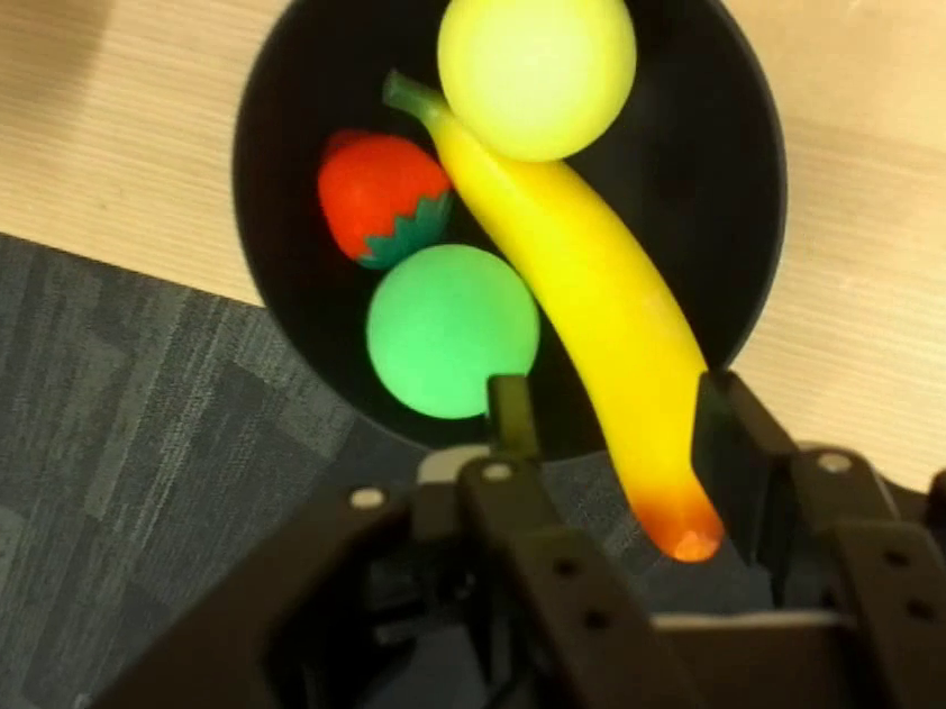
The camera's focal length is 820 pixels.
### What is the distance between the curved yellow banana at 605,280 and the round bowl at 712,214, measured point to point?
5.6 centimeters

### i wonder if the red strawberry at 373,185 is wider than 9 centimeters
(Y/N)
N

### Along the viewing direction, how far away is the red strawberry at 373,185?
28.7 centimeters

### Depth reading at the mint-green ball at 451,327?
27.3 centimeters

### Give me the direct distance from the red strawberry at 373,185 to the mint-green ball at 451,327.
6.0 centimeters

